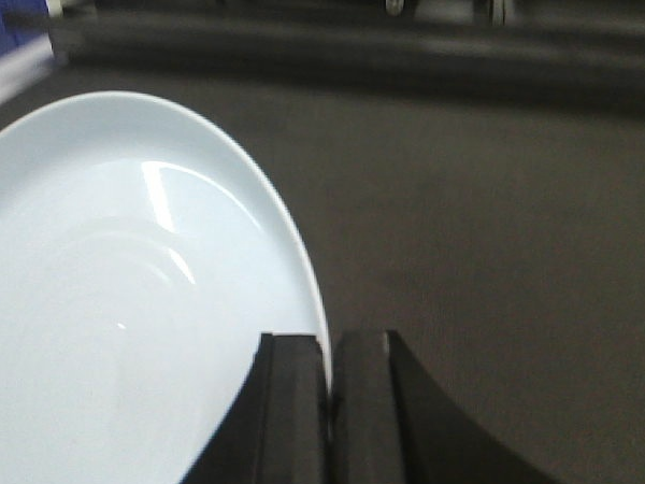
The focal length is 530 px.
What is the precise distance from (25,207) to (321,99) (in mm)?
770

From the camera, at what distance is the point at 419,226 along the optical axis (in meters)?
0.625

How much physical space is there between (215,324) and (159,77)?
92.8cm

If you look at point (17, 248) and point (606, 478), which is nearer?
point (17, 248)

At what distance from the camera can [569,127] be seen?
0.817m

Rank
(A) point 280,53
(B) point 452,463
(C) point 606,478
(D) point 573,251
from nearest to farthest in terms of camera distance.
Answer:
(B) point 452,463, (C) point 606,478, (D) point 573,251, (A) point 280,53

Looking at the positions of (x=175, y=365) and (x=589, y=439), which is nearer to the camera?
(x=175, y=365)

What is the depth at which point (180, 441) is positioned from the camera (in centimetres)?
16.1

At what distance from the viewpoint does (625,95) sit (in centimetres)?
83.2

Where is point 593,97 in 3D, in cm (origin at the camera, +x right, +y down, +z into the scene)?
(43.2, -23.1, 84.4)

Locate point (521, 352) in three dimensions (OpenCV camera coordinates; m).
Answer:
(0.176, 0.097, 0.475)

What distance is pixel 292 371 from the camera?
10.1 centimetres

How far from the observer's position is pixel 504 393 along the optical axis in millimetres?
443

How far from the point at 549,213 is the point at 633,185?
0.452 feet

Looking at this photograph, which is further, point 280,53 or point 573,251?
point 280,53

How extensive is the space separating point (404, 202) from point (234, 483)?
1.989ft

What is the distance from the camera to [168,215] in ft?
0.562

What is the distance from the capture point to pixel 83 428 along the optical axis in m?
0.168

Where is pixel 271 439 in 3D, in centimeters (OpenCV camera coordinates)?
(-0.8, 3.1, 8.5)

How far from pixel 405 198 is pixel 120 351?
53.9 centimetres

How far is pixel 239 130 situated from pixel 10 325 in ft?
2.213

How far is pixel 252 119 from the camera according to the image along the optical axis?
33.56 inches

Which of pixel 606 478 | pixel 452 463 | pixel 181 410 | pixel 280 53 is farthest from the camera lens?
pixel 280 53
